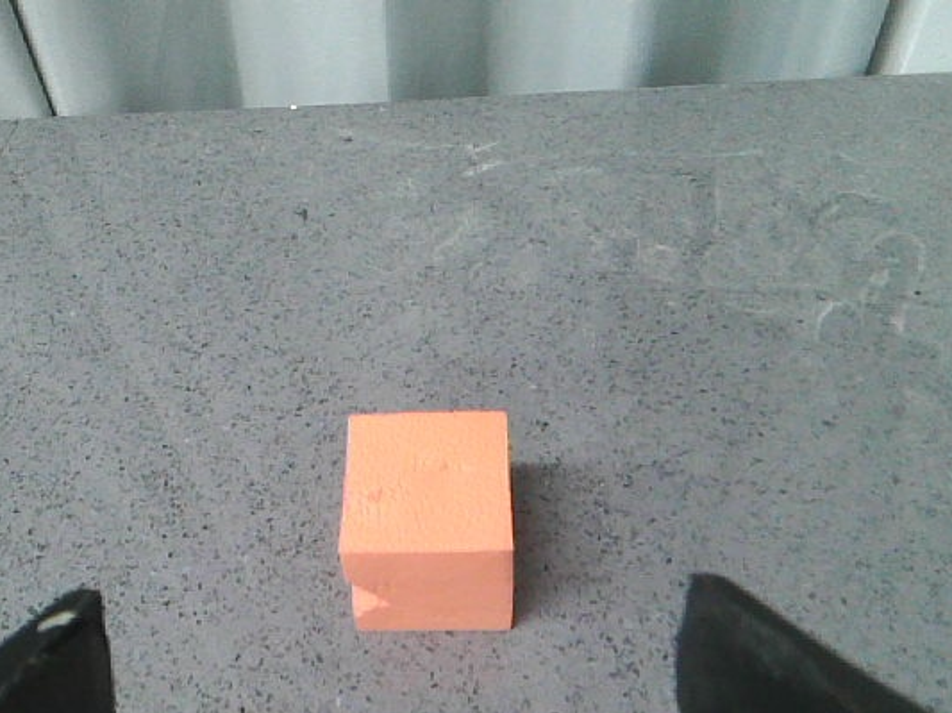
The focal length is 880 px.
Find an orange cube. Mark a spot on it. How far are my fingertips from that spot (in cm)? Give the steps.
Where the fingertips would meet: pixel (413, 649), depth ≈ 11.7 cm
Orange cube: pixel (425, 513), depth ≈ 29.8 cm
Forward = object depth - fingertip depth = 29.8 - 11.7 = 18.1 cm
Right of the fingertips ≈ 0.9 cm
Down from the fingertips ≈ 0.4 cm
Distance = √(forward² + right² + down²) = √(18.1² + 0.9² + 0.4²) = 18.1 cm
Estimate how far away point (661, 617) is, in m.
0.33
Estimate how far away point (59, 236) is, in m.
0.51
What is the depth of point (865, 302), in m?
0.42
